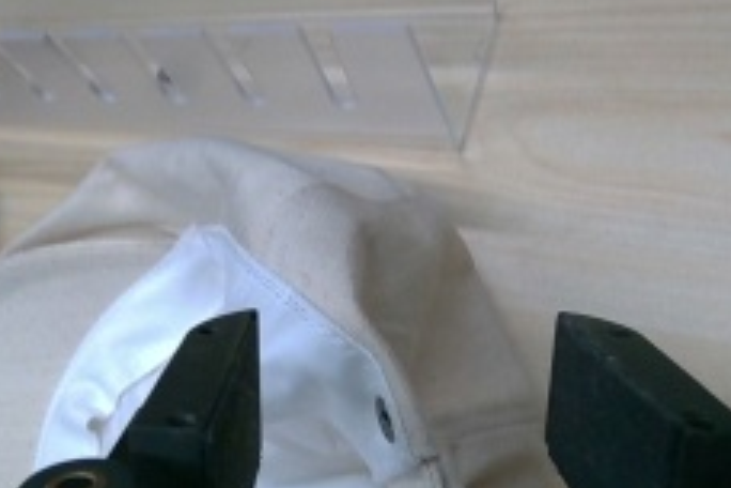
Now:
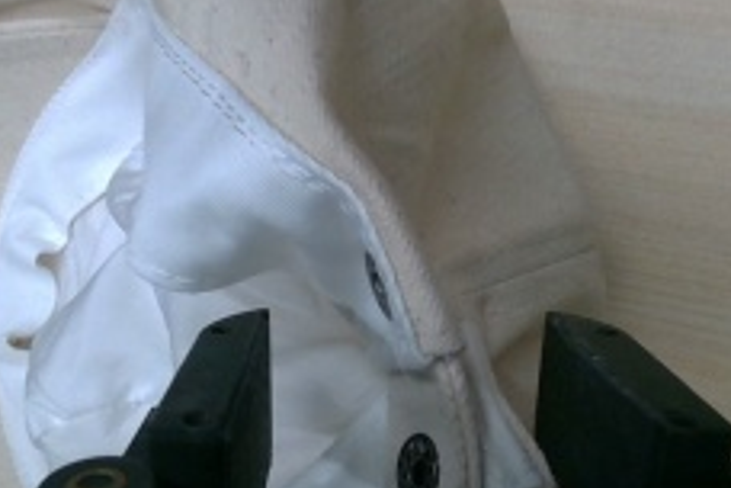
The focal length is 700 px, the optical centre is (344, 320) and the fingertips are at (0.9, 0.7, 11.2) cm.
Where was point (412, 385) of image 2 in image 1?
[407, 485]
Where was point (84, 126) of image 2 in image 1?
[143, 320]
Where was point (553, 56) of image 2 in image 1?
[505, 284]
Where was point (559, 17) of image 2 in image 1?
[509, 259]
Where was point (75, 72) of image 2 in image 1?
[142, 279]
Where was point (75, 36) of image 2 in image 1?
[148, 254]
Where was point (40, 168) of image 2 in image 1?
[100, 350]
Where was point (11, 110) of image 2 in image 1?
[85, 305]
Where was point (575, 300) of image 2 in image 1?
[521, 457]
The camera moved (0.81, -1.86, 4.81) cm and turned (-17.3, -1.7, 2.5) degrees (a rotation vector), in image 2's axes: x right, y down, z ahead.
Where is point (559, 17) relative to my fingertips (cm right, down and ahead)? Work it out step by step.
Match in image 1: (509, 259)
Lens distortion: small
With the camera's turn undone = (509, 259) rotated by (17.3, 1.7, -2.5) degrees = (537, 23)
Shift in x = 537 - 559 = -22 px
Pixels from centre = 537 - 344 = 193 px
Depth = (focal length * move right - pixels from centre * move ahead) / shift = (700 * 0.81 - 193 * 4.81) / (-22) = (567 - 928.33) / (-22) = -361.33 / (-22) = 16.4 cm
Right of the camera = (x - centre x) * depth / focal length = (559 - 344) * 16.4 / 700 = 5.0 cm
Down from the camera = (y - centre y) * depth / focal length = (17 - 320) * 16.4 / 700 = -7.1 cm
From the fingertips = (right, down, depth) - fingertips = (5.0, -7.1, 16.4) - (0.9, 0.7, 11.2) = (4.1, -7.8, 5.2) cm
Would the fingertips close on that exact spot? no
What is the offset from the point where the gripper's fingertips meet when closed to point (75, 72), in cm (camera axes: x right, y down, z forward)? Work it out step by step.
Match in image 1: (142, 279)
Lens distortion: small
With the camera's turn undone = (142, 279) rotated by (17.3, 1.7, -2.5) degrees = (146, 67)
Shift in x = 146 - 75 = 71 px
Pixels from centre = 146 - 344 = -198 px
Depth = (focal length * move right - pixels from centre * move ahead) / shift = (700 * 0.81 - (-198) * 4.81) / 71 = (567 - (-952.38)) / 71 = 1519.38 / 71 = 21.4 cm
Right of the camera = (x - centre x) * depth / focal length = (75 - 344) * 21.4 / 700 = -8.2 cm
Down from the camera = (y - centre y) * depth / focal length = (72 - 320) * 21.4 / 700 = -7.6 cm
From the fingertips = (right, down, depth) - fingertips = (-8.2, -7.6, 21.4) - (0.9, 0.7, 11.2) = (-9.1, -8.3, 10.2) cm
Would the fingertips close on that exact spot? no
